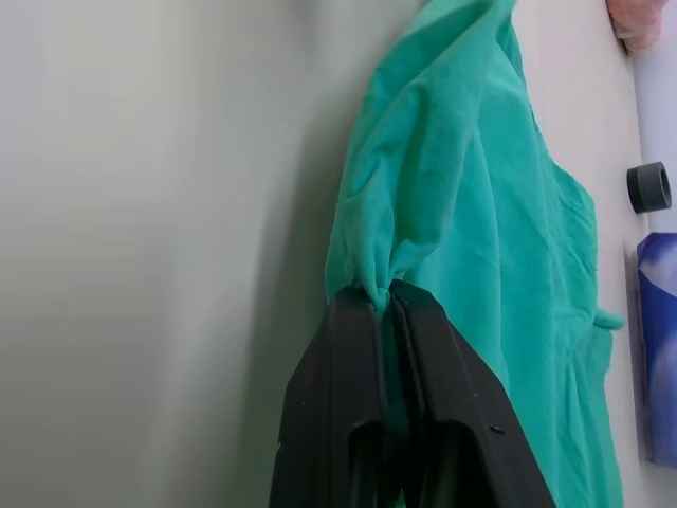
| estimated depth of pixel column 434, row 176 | 10 cm |
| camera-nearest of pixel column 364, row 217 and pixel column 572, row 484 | Pixel column 364, row 217 |
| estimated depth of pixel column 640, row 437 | 43 cm |
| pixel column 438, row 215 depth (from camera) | 10 cm |
